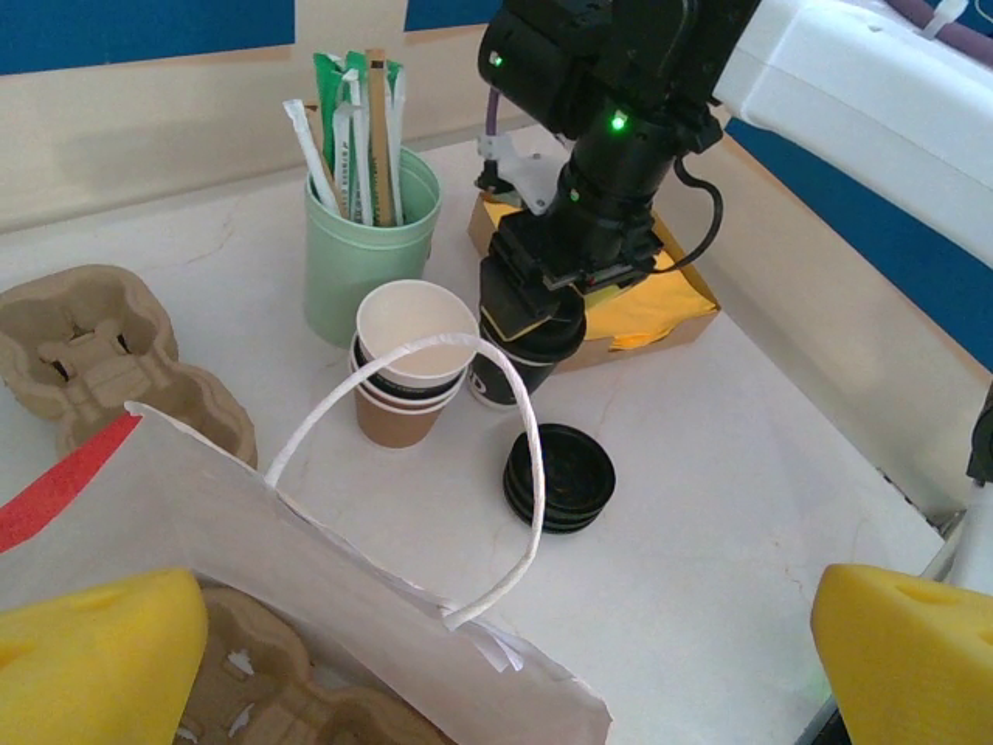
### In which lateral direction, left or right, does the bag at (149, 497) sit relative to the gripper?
Left

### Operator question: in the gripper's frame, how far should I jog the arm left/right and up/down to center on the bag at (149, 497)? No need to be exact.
0.15 m left / 0.09 m down

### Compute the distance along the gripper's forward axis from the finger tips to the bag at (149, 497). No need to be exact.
0.14 m

